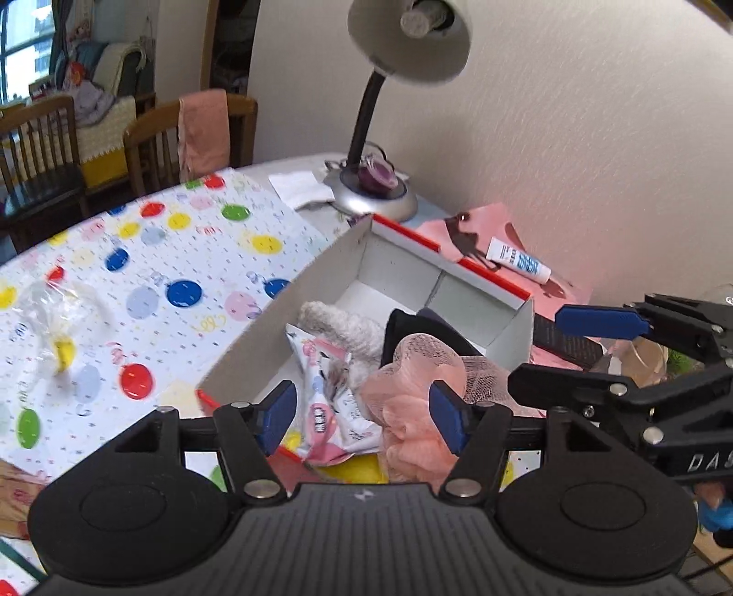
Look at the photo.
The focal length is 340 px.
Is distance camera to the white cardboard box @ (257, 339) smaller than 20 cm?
No.

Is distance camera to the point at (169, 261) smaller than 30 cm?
No.

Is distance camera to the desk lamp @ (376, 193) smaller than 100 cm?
Yes.

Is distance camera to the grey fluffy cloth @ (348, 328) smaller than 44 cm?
Yes.

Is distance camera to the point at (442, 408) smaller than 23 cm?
Yes.

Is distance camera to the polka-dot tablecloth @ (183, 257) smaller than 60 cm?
Yes.

